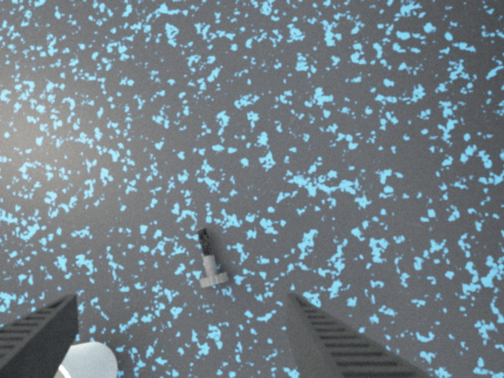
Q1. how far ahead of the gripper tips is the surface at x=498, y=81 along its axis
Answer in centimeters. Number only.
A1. 20.9

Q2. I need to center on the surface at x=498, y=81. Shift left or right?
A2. right

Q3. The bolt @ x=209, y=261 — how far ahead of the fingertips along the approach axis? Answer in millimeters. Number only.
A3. 195

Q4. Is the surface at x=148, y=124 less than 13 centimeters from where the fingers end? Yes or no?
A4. no

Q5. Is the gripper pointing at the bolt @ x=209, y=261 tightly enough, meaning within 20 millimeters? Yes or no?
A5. no

